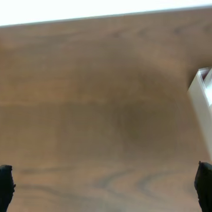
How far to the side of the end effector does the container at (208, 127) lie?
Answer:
Right 0.244 metres.
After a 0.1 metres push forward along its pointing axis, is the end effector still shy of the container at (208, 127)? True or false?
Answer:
True.
